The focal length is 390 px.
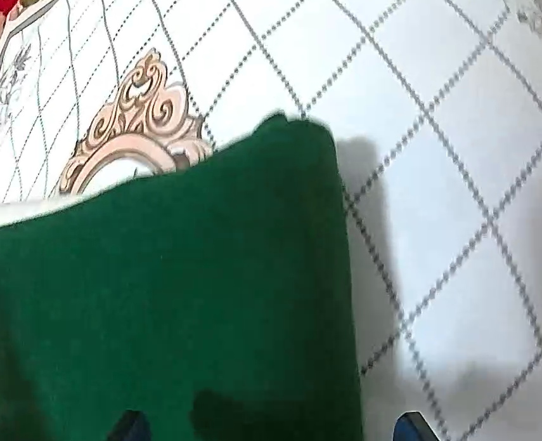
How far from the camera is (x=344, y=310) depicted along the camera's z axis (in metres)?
0.12

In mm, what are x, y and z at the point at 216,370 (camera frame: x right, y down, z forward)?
(-18, 47, 117)

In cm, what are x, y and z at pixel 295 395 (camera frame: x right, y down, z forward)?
(0.7, 5.3, 11.1)

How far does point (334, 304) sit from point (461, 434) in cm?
6.5

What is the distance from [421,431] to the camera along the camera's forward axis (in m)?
0.09

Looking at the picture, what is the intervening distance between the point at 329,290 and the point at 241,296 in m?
0.03

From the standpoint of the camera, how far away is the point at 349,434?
0.11 m

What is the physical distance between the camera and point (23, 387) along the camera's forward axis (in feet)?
0.44

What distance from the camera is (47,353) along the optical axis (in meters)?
0.13

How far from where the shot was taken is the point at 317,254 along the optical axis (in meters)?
0.12

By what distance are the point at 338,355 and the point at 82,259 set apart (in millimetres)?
100

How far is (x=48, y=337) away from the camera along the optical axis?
0.14 meters

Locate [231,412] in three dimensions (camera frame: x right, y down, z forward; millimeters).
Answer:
(-13, 60, 113)

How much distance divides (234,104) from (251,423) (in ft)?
0.47

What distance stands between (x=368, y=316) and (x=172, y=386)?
73 millimetres

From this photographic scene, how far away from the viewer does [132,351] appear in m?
0.13

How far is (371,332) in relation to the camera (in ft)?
0.43

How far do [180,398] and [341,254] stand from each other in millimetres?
72
